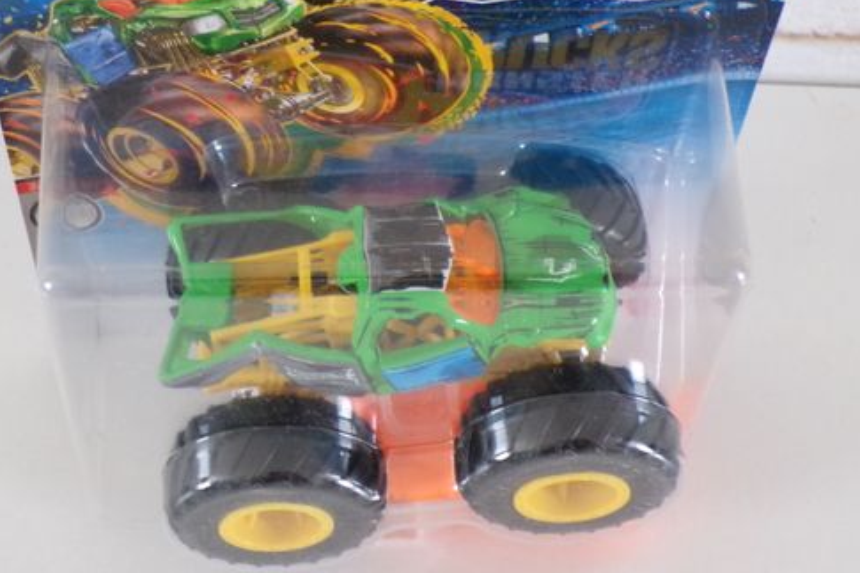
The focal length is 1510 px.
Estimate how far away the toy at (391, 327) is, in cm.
27.2
